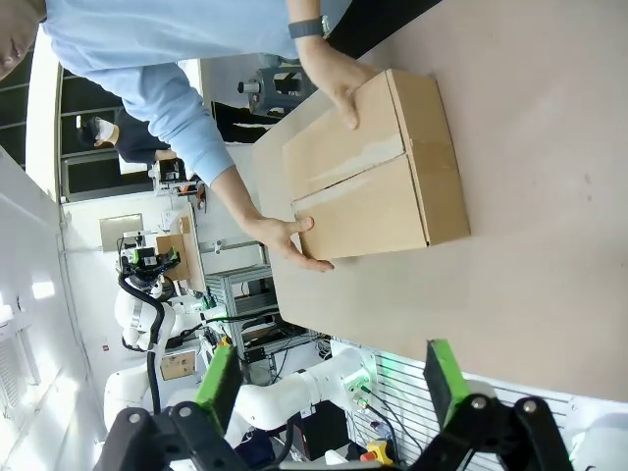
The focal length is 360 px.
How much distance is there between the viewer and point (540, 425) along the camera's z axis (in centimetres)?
7.5

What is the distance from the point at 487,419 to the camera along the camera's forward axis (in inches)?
3.40

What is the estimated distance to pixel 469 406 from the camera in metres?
0.091

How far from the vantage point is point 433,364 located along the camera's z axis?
12.3cm

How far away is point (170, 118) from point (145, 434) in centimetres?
61.9

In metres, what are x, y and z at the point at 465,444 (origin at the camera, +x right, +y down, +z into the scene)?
(0.040, 0.051, 0.076)

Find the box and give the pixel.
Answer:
(384, 185)

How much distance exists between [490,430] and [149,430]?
97 millimetres

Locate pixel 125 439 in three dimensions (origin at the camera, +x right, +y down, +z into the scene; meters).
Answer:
(-0.050, 0.052, 0.078)

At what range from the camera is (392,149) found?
1.357 ft

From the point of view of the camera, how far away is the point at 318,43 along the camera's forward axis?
1.374 ft

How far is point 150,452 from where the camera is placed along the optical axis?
0.276ft

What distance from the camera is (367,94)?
425 mm
